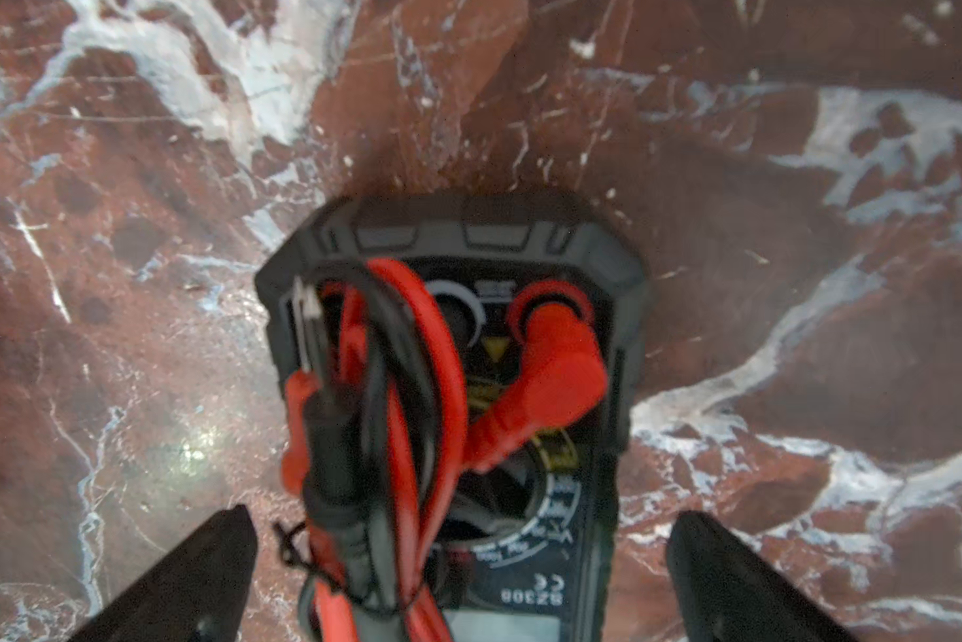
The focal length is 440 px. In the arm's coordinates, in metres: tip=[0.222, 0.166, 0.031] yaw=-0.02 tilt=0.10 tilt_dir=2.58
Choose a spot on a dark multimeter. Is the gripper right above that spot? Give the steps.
Dark multimeter: pixel (522, 561)
Where the gripper would land: (459, 528)
Offset right in the picture ≈ 0.013 m
Offset up in the picture ≈ -0.006 m
Picture right, in the arm's axes = (cos(yaw), sin(yaw)) = (cos(-0.02), sin(-0.02)) = (1.000, -0.020)
Picture up, in the arm's axes = (-sin(yaw), cos(yaw)) = (0.020, 1.000)
Move = offset right × picture right + offset up × picture up = 0.013 × (1.000, -0.020) + (-0.006) × (0.020, 1.000) = (0.013, -0.006) m
Goal = tip + move = (0.222, 0.166) + (0.013, -0.006) = (0.235, 0.160) m
Distance to move = √(0.013² + (-0.006)²) = 0.014 m
Lined up (within 0.02 m)? 0.014 < 0.02, so yes
